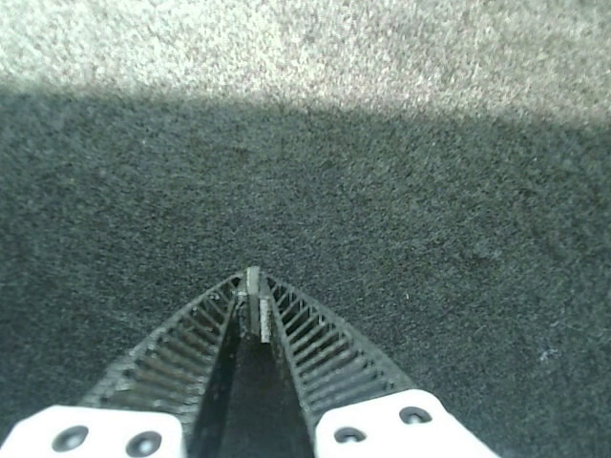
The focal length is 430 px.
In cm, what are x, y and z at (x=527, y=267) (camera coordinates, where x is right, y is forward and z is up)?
(7.3, 13.6, -1.4)

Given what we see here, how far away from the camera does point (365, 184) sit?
0.135m

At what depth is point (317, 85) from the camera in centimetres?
13.4

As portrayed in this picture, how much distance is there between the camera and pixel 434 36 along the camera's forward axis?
0.134 meters

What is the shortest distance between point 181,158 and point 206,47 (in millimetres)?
35

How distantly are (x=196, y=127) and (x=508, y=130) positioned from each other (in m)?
0.097

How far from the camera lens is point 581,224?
0.136 m

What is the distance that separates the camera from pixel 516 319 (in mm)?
136

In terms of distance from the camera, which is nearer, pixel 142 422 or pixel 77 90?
pixel 142 422

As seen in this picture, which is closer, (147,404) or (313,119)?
(147,404)

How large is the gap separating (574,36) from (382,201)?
79mm

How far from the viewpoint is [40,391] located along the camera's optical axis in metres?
0.135

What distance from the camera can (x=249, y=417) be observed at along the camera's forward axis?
136mm

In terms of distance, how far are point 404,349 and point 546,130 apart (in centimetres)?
8.1

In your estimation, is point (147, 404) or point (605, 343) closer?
point (147, 404)

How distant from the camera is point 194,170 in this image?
13.4 cm

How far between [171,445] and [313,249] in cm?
7.6

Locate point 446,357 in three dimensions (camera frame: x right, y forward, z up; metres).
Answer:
(0.047, 0.136, -0.042)

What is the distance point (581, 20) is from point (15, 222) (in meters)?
0.187

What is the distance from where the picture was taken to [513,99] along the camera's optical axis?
0.135 m

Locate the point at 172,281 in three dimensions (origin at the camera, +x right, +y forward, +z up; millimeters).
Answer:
(-38, 135, -18)
